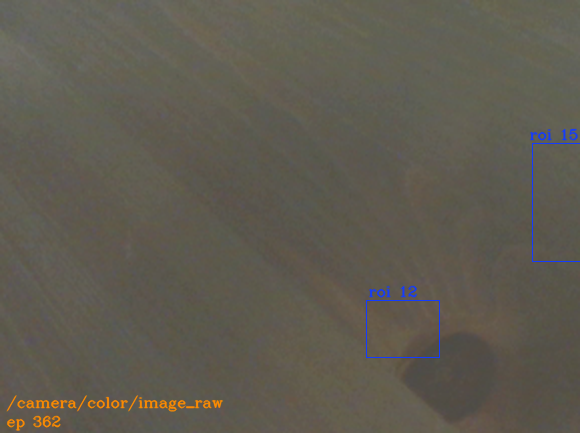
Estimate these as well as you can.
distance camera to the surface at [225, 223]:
36.6 cm.
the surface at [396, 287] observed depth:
30.1 cm.
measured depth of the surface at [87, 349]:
41.8 cm.
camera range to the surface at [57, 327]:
43.8 cm.
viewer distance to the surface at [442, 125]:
29.7 cm.
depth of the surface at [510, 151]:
27.8 cm.
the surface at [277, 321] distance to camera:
33.6 cm.
